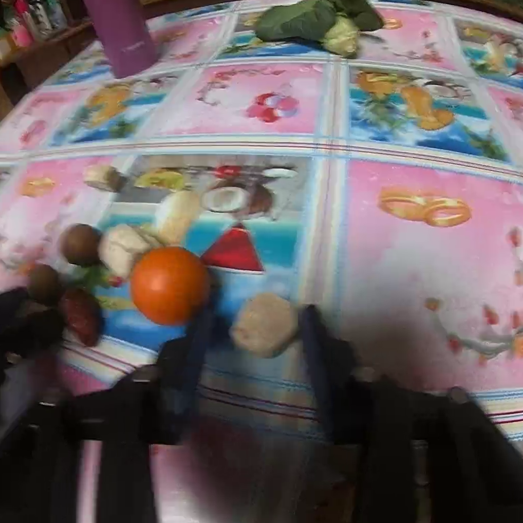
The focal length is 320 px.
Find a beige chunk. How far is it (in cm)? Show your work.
Location: (265, 326)
Edges: (255, 355), (280, 295)
Apparent size = sqrt((280 - 255)^2 + (355 - 295)^2) = 65 px
Actual size: about 2.5 cm
Depth = focal length * actual size / apparent size = 320 * 2.5 / 65 = 12.3 cm
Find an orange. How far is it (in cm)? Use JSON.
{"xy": [171, 285], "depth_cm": 11.9}
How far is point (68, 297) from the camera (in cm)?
13.6
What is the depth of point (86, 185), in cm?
20.9
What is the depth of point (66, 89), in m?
0.356
